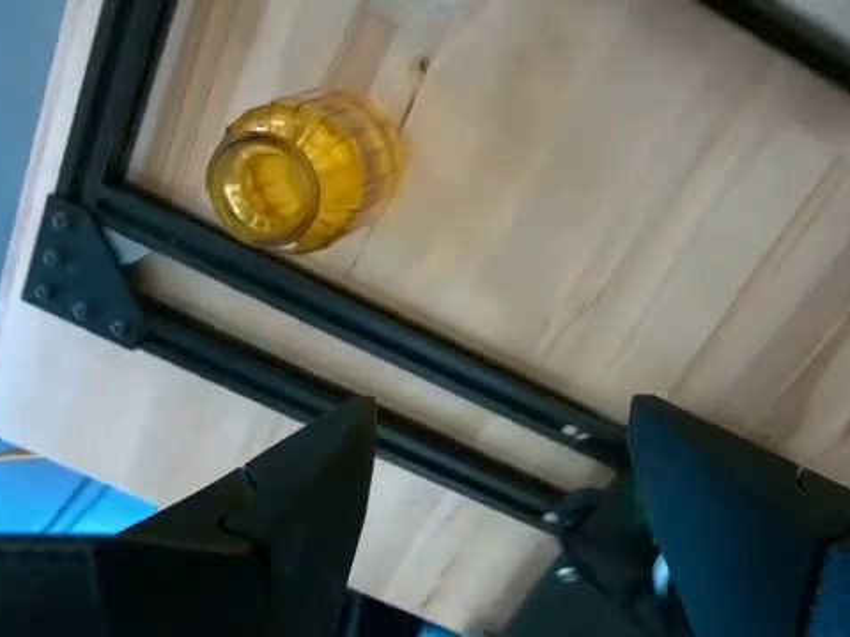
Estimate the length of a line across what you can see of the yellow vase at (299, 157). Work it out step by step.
True size ≈ 5.0 cm
Endpoints: (272, 103), (339, 238)
Size in pixels = √((339 - 272)² + (238 - 103)²) = 151 px
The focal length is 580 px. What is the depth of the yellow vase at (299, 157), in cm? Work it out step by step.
Depth = focal length × true size / size in pixels = 580 × 5.0 / 151 = 19.2 cm
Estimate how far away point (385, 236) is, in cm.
29.2
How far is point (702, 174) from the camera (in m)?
0.275
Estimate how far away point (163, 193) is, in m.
0.289
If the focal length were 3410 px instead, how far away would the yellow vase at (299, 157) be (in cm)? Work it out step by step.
Depth = focal length × true size / size in pixels = 3410 × 5.0 / 151 = 112.9 cm
